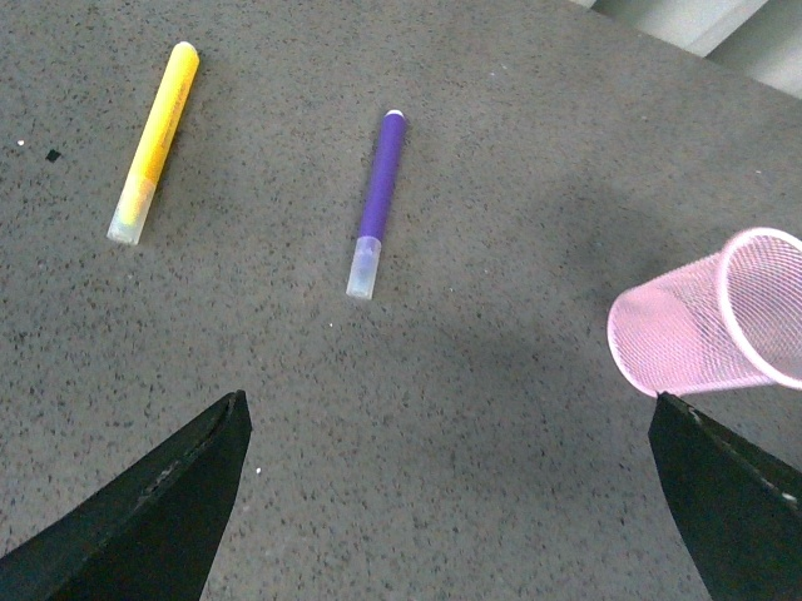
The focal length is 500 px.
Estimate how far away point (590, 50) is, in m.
0.43
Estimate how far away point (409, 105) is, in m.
0.35
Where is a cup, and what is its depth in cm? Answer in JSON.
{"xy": [711, 331], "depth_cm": 25.8}
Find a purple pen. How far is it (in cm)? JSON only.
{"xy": [379, 202], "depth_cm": 30.9}
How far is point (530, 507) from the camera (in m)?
0.29
